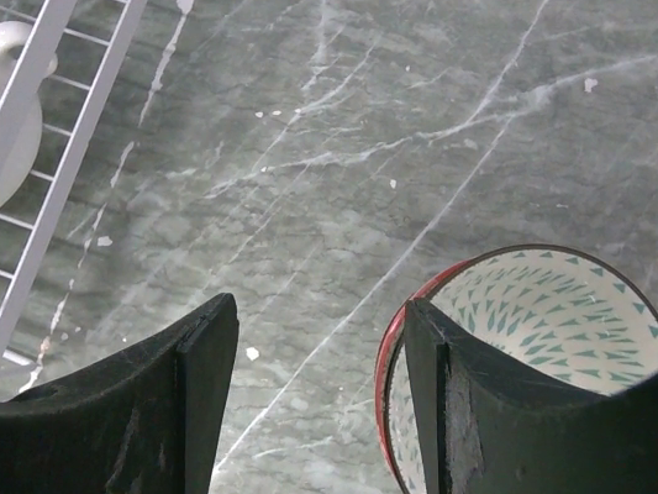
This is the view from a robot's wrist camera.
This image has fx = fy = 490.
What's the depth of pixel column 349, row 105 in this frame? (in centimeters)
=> 30.2
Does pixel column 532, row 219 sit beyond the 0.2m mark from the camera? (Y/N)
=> Y
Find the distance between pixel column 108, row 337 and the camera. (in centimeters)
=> 28.7
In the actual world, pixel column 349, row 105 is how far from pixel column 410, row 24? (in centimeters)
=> 6.7
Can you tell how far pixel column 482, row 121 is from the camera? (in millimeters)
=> 299
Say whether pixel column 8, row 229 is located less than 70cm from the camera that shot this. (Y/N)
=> Y
